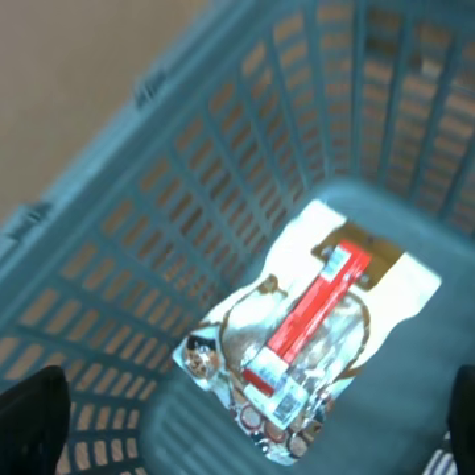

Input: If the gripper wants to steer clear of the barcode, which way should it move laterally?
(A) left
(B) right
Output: (A) left
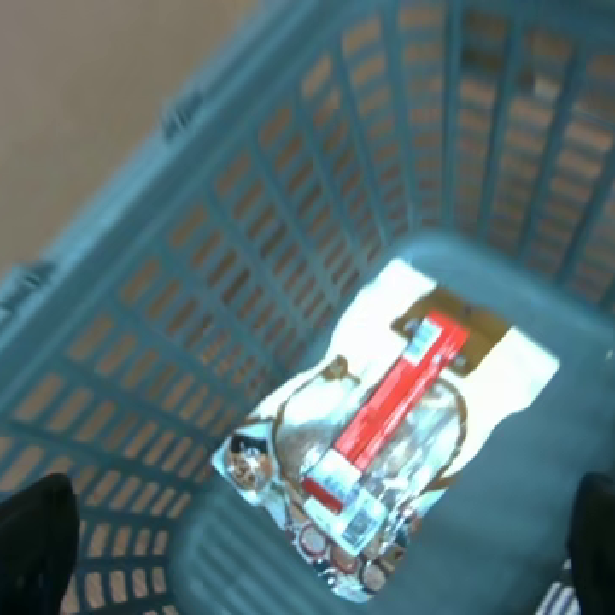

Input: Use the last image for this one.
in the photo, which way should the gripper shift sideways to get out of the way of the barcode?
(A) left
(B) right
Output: (A) left
